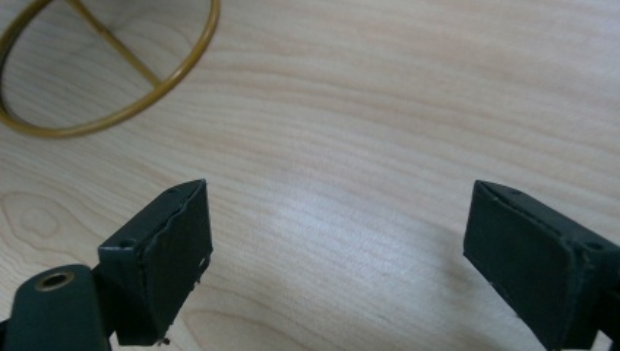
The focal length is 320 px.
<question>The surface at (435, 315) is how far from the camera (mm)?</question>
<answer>113 millimetres</answer>
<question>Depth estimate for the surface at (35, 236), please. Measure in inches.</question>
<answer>6.1 inches</answer>
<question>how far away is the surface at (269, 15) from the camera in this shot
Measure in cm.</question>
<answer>18.9 centimetres</answer>
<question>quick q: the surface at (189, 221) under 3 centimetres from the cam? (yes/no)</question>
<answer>no</answer>
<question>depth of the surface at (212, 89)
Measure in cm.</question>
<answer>17.3 centimetres</answer>
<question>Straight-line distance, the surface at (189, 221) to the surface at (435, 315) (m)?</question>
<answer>0.091 metres</answer>
